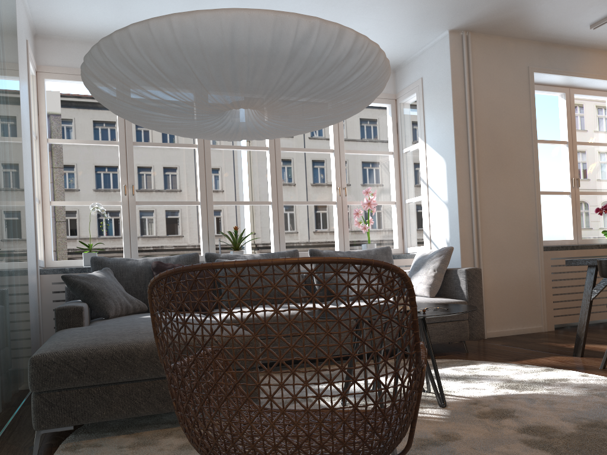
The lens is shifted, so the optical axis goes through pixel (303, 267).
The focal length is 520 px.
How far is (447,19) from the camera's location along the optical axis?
14.8 feet

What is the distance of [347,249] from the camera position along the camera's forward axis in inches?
210

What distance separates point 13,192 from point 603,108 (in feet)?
175

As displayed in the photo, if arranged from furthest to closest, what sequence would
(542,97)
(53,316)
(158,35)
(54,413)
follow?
(542,97) > (53,316) > (54,413) > (158,35)

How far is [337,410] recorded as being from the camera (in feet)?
5.89

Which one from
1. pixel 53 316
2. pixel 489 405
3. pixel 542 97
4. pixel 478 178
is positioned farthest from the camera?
pixel 542 97

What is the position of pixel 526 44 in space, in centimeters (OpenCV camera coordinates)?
(214, -213, 502)

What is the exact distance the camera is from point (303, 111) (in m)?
2.49

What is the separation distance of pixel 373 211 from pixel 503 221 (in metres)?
1.22

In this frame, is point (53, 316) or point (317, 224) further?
point (317, 224)

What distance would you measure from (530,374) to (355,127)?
53.8 m

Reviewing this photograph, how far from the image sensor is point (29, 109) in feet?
12.9

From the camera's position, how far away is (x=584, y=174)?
4590 cm

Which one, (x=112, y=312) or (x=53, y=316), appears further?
(x=53, y=316)

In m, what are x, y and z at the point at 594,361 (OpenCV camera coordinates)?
(1.93, 0.62, 3.46)

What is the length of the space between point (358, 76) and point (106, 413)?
1794 mm

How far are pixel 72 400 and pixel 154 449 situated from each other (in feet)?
1.33

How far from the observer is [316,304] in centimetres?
390

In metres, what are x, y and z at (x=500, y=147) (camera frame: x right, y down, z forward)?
(1.84, -1.11, 4.88)

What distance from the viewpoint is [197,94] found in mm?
2217

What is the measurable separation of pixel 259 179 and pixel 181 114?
54.0 metres

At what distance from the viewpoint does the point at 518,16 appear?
452 centimetres
